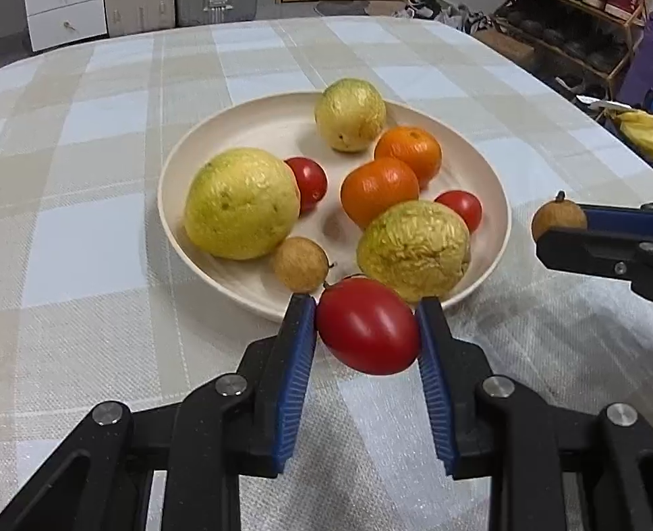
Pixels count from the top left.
The nearer to the camera, of point column 138, row 244 and point column 240, row 170, is point column 240, row 170.
The camera sees point column 424, row 330 at a depth of 11cm.
Straight-line distance, point column 297, row 96 to point column 272, row 453: 31cm.
The distance from point column 63, row 16 to point column 424, row 330 is 204cm.
